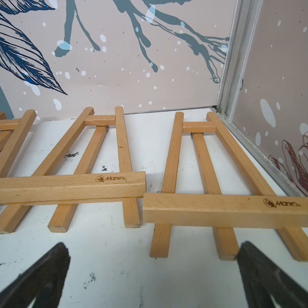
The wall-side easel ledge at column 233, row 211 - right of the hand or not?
yes

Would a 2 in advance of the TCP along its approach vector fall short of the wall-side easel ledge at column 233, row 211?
yes

